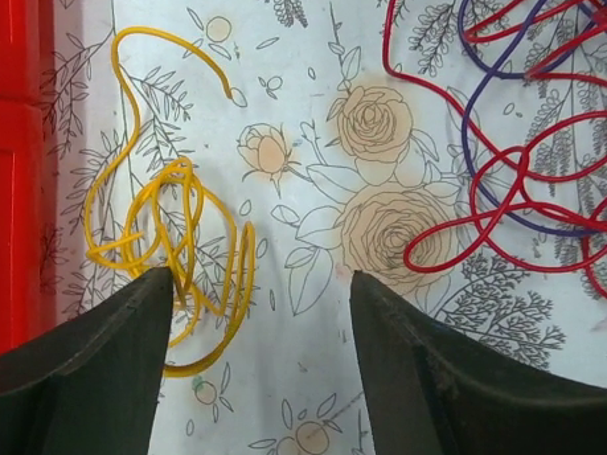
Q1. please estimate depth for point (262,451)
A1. About 0.189 metres

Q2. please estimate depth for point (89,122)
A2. About 0.186 metres

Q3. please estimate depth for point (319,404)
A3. About 0.188 metres

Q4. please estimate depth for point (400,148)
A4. About 0.184 metres

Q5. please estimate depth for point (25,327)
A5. About 0.157 metres

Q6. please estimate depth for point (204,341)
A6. About 0.188 metres

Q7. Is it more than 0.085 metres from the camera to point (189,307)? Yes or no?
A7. Yes

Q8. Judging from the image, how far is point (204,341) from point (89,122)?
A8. About 0.091 metres

